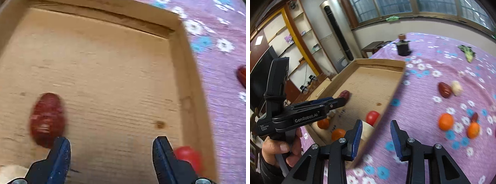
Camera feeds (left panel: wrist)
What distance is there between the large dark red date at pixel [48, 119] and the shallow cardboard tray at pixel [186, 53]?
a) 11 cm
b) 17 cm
b
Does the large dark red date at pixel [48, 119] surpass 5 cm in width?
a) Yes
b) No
b
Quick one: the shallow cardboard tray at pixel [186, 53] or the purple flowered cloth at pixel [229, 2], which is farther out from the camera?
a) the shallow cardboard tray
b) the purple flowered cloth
b
